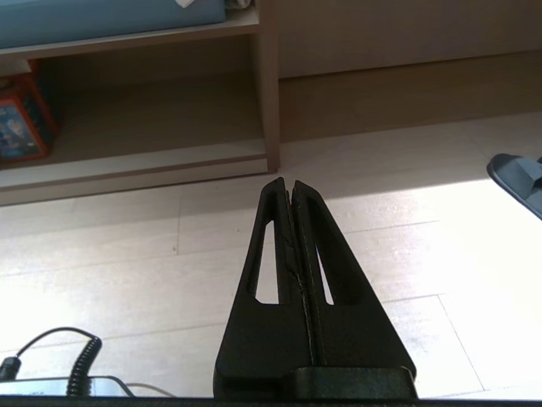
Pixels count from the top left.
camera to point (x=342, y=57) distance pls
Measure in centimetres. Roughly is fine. 139 centimetres.
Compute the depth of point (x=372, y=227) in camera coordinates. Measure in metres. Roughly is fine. 0.93 metres.
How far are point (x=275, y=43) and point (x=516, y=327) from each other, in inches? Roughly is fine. 31 inches.
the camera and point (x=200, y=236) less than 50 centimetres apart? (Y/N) N.
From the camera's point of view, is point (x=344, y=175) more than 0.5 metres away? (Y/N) Y.
